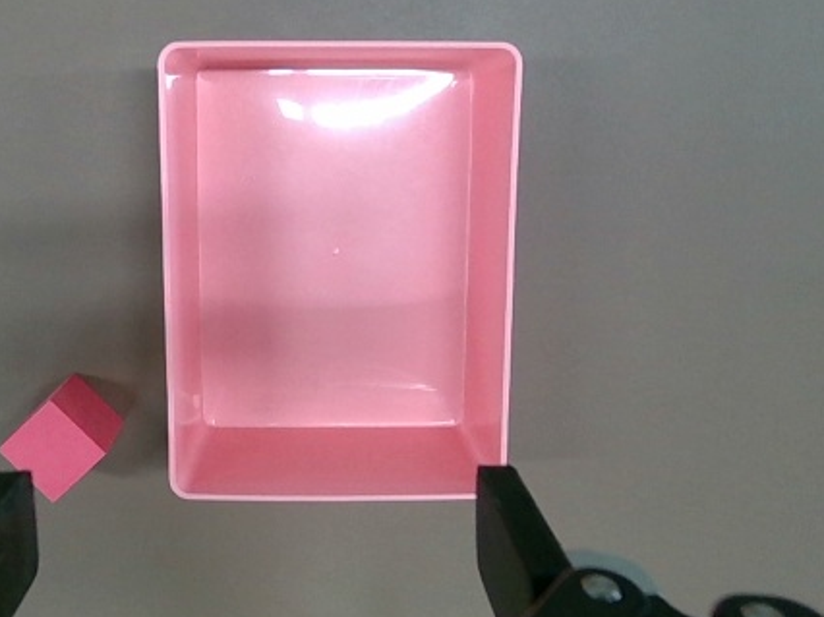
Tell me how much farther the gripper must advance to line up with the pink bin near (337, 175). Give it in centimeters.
43.9
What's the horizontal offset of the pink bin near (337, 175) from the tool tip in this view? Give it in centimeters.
right 4.0
